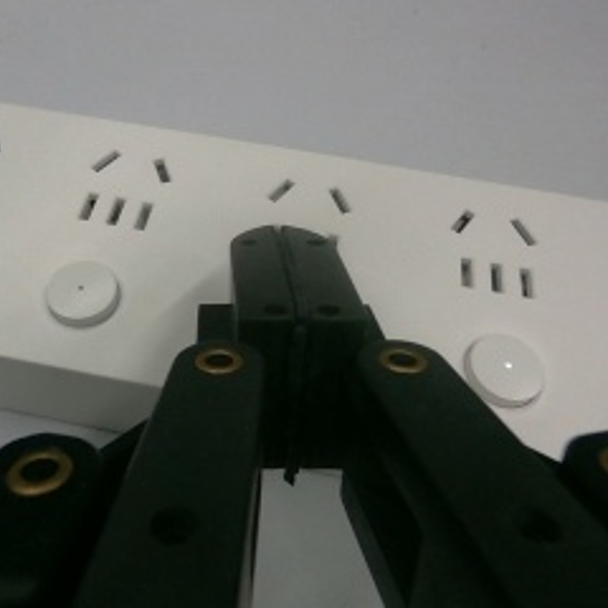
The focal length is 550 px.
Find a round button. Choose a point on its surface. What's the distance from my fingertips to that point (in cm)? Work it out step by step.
Where the fingertips would meet: at (287, 314), depth ≈ 11.2 cm
Round button: at (505, 368), depth ≈ 10.6 cm
Ahead = object depth - fingertip depth = 10.6 - 11.2 = -0.6 cm
Right of the fingertips ≈ 4.2 cm
Down from the fingertips ≈ 1.0 cm
Total distance = √(ahead² + right² + down²) = √((-0.6)² + 4.2² + 1.0²) = 4.4 cm
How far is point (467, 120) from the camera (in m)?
0.189
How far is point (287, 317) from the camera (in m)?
0.081
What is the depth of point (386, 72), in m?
0.201
